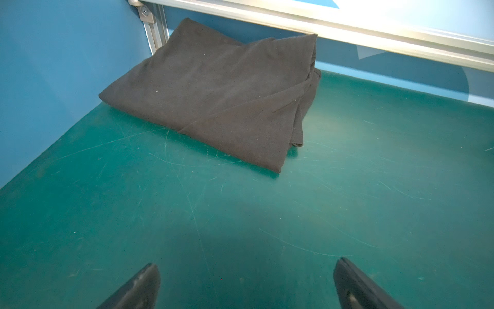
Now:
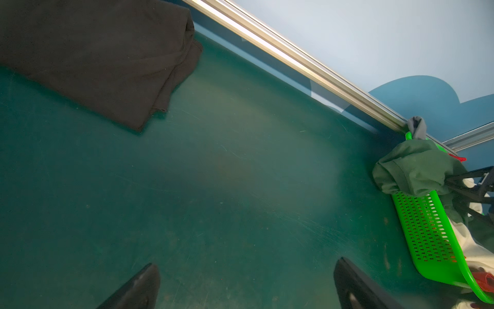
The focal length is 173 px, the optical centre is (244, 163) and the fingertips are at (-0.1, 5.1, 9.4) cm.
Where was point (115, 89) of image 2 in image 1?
[252, 128]
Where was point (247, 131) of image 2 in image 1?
[407, 160]
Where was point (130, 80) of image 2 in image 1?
[264, 117]
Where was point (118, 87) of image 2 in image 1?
[255, 126]
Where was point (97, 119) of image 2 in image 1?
[235, 164]
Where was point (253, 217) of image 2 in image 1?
out of view
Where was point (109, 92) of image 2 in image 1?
[247, 133]
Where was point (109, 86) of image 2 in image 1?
[246, 126]
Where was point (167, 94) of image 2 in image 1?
[300, 127]
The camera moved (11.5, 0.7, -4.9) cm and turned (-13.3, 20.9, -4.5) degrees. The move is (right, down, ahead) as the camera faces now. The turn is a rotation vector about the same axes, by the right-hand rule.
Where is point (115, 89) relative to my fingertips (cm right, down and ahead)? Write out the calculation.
Same point in image 1: (252, 128)
Lens distortion: small
With the camera's turn undone = (252, 128) rotated by (13.3, -20.9, 4.5) degrees = (190, 78)
Disparity in x = 190 − 115 = 75 px
Pixels from centre = 190 − 244 = -54 px
Depth = (focal length × move right − pixels from centre × move ahead) / disparity = (173 × 11.5 − (-54) × (-4.9)) / 75 = (1989.5 − 264.6) / 75 = 1724.9 / 75 = 23.0 cm
Right of the camera ≈ -17.2 cm
Down from the camera ≈ -9.3 cm
Offset = (right, down, depth) − fingertips = (-17.2, -9.3, 23.0) − (-0.1, 5.1, 9.4) = (-17.1, -14.4, 13.6) cm
Between the fingers? no
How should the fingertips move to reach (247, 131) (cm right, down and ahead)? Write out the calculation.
Same point in image 1: (407, 160)
Lens distortion: small
With the camera's turn undone = (407, 160) rotated by (13.3, -20.9, 4.5) degrees = (318, 132)
Disparity in x = 318 − 247 = 71 px
Pixels from centre = 318 − 244 = 74 px
Depth = (focal length × move right − pixels from centre × move ahead) / disparity = (173 × 11.5 − 74 × (-4.9)) / 71 = (1989.5 − (-362.6)) / 71 = 2352.1 / 71 = 33.1 cm
Right of the camera ≈ 0.6 cm
Down from the camera ≈ -5.8 cm
Offset = (right, down, depth) − fingertips = (0.6, -5.8, 33.1) − (-0.1, 5.1, 9.4) = (0.7, -10.9, 23.7) cm
Between the fingers? no
